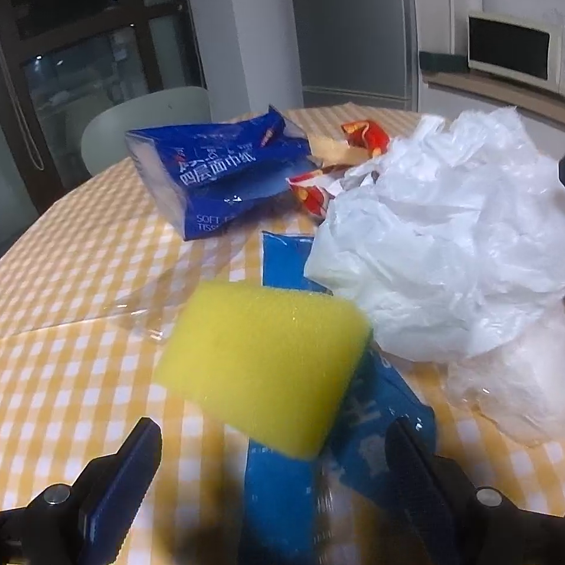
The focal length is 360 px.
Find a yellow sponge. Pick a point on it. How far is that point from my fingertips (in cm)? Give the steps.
Where the fingertips would meet: pixel (272, 426), depth: about 13.1 cm
Yellow sponge: pixel (268, 361), depth: about 13.3 cm
Forward = object depth - fingertip depth = 13.3 - 13.1 = 0.2 cm
Right of the fingertips: about -0.1 cm
Down from the fingertips: about -2.4 cm
Straight-line distance = sqrt(forward^2 + right^2 + down^2) = sqrt(0.2^2 + (-0.1)^2 + (-2.4)^2) = 2.4 cm
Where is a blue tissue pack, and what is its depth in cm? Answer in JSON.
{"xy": [206, 175], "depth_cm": 23.5}
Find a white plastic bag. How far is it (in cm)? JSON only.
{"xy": [455, 247], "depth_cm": 11.2}
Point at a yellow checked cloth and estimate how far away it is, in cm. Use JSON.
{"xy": [52, 356], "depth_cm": 21.4}
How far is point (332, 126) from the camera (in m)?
0.48
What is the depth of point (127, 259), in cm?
28.1
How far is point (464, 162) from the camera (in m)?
0.13
